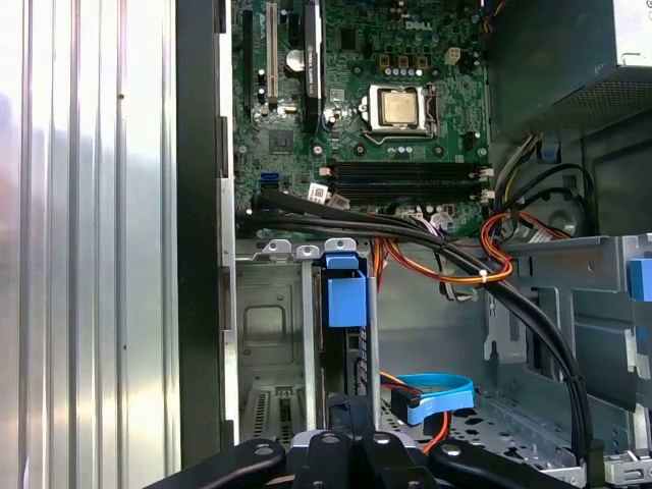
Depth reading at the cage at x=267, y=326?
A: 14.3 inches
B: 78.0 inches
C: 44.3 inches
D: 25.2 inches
A
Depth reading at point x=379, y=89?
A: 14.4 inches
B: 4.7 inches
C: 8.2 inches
A
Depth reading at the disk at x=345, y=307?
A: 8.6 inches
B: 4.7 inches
A
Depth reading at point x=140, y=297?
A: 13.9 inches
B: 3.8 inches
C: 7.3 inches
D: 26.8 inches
A
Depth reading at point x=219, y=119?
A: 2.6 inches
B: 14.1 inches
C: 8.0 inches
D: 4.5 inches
C
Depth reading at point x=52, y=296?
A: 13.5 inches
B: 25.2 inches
A
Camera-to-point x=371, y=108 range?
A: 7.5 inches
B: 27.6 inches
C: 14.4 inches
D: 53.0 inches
C
